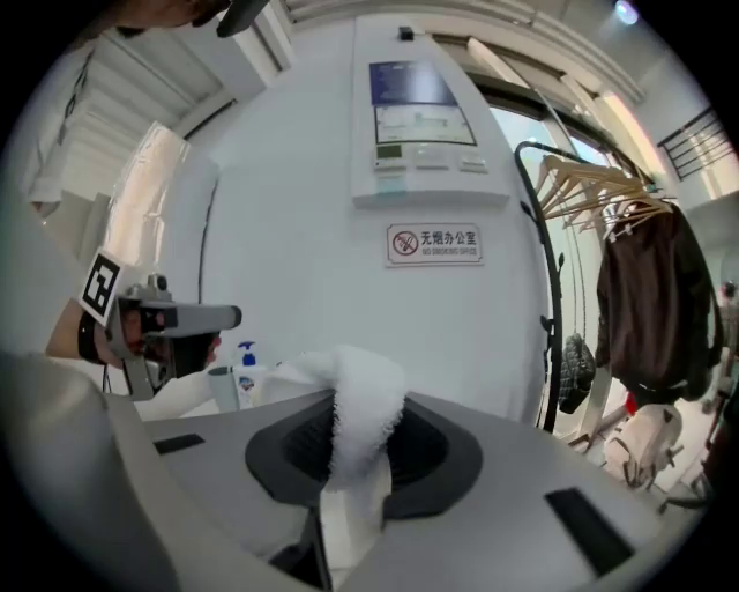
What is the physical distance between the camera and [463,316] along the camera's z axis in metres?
0.402

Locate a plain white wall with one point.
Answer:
(289, 195)

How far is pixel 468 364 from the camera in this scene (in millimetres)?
392

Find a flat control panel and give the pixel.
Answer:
[422, 117]

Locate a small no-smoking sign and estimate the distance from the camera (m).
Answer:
(434, 243), 0.420 m

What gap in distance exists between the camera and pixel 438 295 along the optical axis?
0.414 meters

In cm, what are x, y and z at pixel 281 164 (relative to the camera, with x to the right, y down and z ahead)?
(-31.7, -47.5, 48.3)

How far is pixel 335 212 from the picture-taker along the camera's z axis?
0.459 metres

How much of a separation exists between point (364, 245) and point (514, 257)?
1.317ft

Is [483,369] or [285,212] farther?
[285,212]

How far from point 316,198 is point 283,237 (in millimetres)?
154

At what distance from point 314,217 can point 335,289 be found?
22.2 cm

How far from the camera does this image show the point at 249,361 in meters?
0.351

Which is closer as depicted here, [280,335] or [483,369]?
[483,369]

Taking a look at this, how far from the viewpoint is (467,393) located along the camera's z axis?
15.18 inches

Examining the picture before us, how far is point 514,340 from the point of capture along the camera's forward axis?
14.61 inches

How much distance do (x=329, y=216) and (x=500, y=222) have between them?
1.554 feet

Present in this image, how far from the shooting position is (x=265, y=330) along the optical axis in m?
0.463

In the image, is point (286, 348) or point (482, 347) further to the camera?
point (286, 348)

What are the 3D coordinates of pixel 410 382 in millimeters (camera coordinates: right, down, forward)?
(99, 207, 410)
